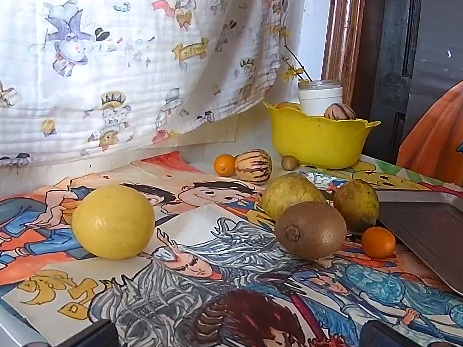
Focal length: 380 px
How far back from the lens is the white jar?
61.8 centimeters
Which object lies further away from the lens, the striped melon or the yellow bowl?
the yellow bowl
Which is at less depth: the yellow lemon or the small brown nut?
the yellow lemon
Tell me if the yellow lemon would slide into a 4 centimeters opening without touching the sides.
no
